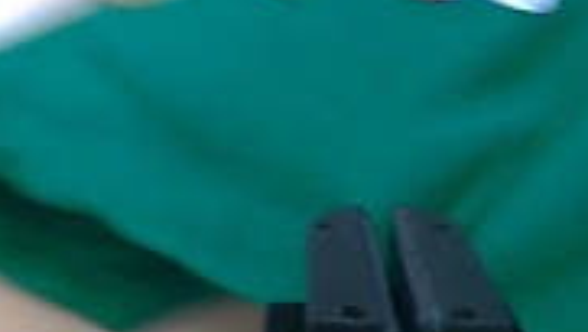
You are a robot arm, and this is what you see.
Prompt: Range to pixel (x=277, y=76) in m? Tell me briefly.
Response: Estimated at 0.262 metres.

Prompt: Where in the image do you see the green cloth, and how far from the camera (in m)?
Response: (x=540, y=144), 0.229 metres

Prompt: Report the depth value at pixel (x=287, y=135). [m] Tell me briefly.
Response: Somewhere near 0.245 metres.

